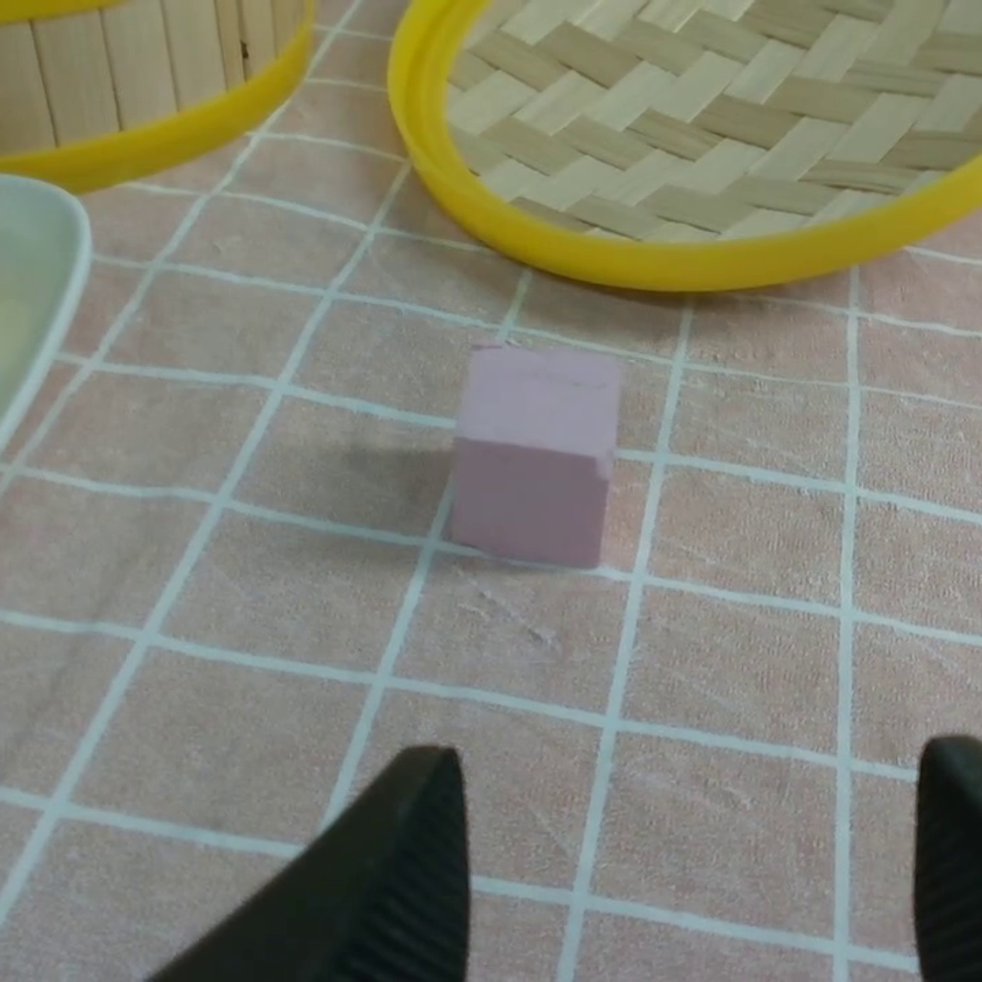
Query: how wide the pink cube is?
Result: Approx. 34 mm.
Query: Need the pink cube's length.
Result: Approx. 48 mm.
